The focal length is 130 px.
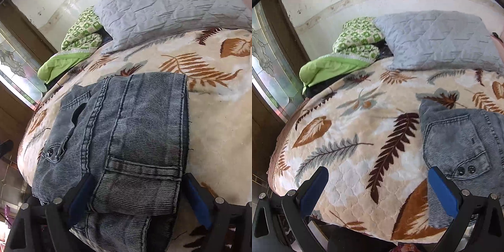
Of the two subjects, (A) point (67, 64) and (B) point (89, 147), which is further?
(A) point (67, 64)

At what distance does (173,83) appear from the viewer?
0.14m

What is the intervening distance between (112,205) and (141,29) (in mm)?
480

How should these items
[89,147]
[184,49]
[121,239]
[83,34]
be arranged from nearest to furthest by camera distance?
[121,239], [89,147], [184,49], [83,34]

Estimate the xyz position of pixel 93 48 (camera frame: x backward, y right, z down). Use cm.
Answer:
(-57.0, -17.5, -40.4)

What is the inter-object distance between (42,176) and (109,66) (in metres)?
0.37

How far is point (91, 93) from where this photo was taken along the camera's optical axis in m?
0.20

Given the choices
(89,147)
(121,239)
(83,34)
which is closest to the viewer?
(121,239)

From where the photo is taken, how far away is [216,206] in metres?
0.05

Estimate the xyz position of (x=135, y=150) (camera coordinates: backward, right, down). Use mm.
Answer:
(-109, 8, 21)

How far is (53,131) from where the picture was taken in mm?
209

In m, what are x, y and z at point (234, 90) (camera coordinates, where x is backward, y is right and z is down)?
(-0.129, 0.150, -0.056)

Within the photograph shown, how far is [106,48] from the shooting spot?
1.770 feet

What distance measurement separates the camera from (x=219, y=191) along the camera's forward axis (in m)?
0.08

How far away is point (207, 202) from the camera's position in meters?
0.06

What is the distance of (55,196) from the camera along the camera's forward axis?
4.35 inches

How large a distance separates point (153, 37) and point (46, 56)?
1114mm

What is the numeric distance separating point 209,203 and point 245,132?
0.298 feet

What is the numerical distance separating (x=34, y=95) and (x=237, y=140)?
128.5cm

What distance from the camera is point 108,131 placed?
0.419 ft

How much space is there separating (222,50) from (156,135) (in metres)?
0.27

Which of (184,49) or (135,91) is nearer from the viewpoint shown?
(135,91)

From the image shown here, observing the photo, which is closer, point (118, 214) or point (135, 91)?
point (118, 214)
